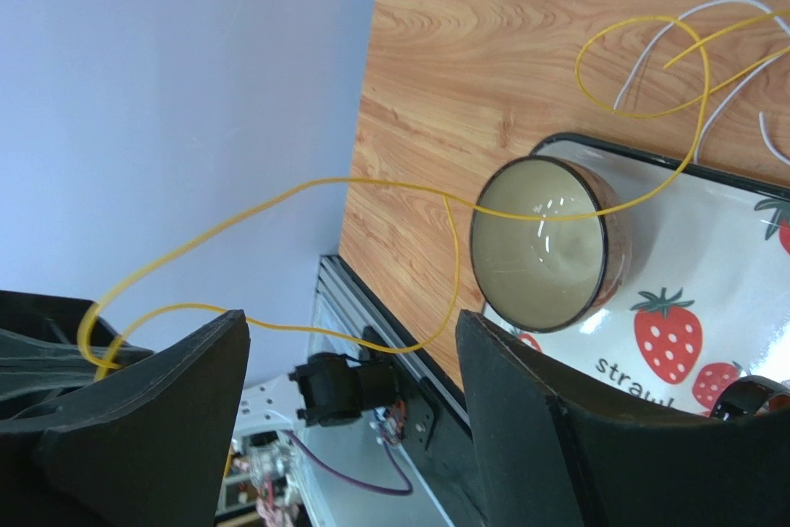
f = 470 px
Suppose the robot wants the bowl at 549,264 dead centre in its view. Should it rotate the camera right or left?
[A] left
[B] right
Answer: B
To get the strawberry tray at 712,317 out of the picture by the shortest sideways route, do I slide it right or left?
[A] right
[B] left
Answer: A
